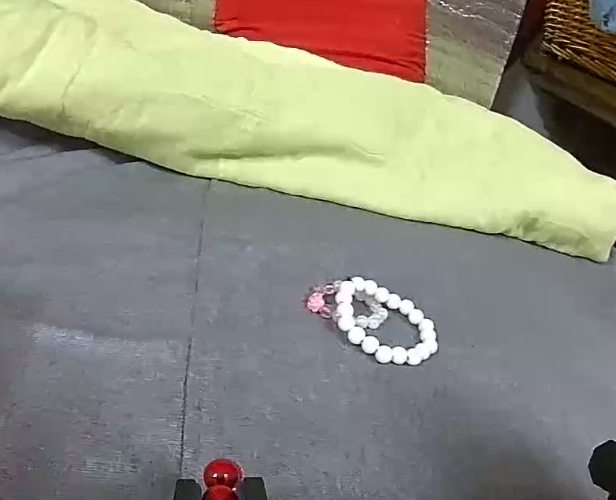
Which one's further back, the spot at pixel column 332, row 109 or the spot at pixel column 155, row 407?
=> The spot at pixel column 332, row 109 is more distant.
The spot at pixel column 297, row 483 further away than the spot at pixel column 402, row 315?
=> No.
How far does the spot at pixel column 238, row 89 sit from the spot at pixel column 155, row 407? In metres, please.
=> Close to 0.293 meters.
Taking depth into account, what's the distance between the spot at pixel column 332, row 109 and the spot at pixel column 316, row 71? In metres, please.
=> That's roughly 0.058 meters.
Depth comparison between the spot at pixel column 316, row 71 and the spot at pixel column 106, row 60: which is farther?
=> The spot at pixel column 316, row 71 lies farther out.
Camera distance of the spot at pixel column 238, row 89? In metres, please.
=> Depth: 0.403 meters.
What distance separates the spot at pixel column 106, row 60 from the spot at pixel column 297, row 483? In metres, please.
=> The distance is about 0.353 meters.
